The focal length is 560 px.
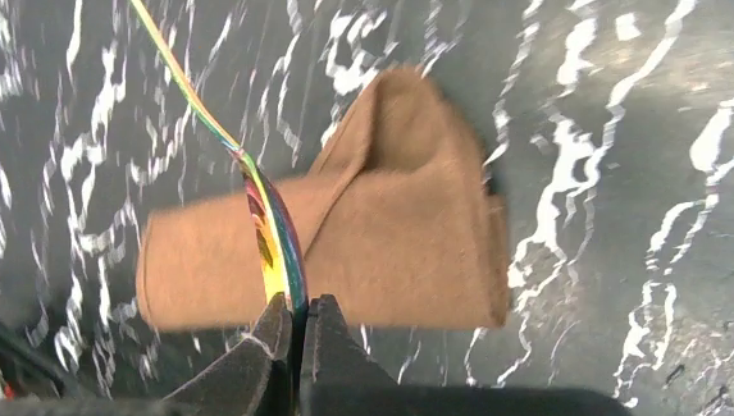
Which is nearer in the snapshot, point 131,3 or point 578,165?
point 578,165

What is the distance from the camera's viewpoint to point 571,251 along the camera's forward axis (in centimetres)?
28.9

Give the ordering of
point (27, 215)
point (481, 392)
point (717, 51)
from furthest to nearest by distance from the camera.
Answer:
point (27, 215), point (717, 51), point (481, 392)

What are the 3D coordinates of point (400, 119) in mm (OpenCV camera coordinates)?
(17, -48, 308)

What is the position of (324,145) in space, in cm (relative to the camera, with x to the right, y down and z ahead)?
(-2.6, -3.7, 33.7)

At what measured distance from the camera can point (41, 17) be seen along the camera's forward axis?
415 mm

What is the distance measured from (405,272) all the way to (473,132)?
0.081 meters

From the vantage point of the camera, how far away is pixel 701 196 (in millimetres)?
263

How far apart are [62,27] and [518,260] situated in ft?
1.201

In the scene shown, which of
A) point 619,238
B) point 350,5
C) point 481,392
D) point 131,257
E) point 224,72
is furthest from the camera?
point 131,257

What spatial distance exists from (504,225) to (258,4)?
0.643ft

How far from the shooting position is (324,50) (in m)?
0.327

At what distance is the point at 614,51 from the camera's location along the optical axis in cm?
26.8

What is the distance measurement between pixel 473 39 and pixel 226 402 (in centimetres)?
25.7

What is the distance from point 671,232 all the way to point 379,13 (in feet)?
0.607

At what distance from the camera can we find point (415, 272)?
0.295 m

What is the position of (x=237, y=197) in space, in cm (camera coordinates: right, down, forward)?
(-8.0, -0.6, 33.9)

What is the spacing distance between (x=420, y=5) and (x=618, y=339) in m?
0.201

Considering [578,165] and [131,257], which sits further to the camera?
[131,257]

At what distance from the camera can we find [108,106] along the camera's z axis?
402 millimetres

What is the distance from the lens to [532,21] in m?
0.280

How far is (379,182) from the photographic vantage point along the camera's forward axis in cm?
28.2

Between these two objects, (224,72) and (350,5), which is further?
(224,72)
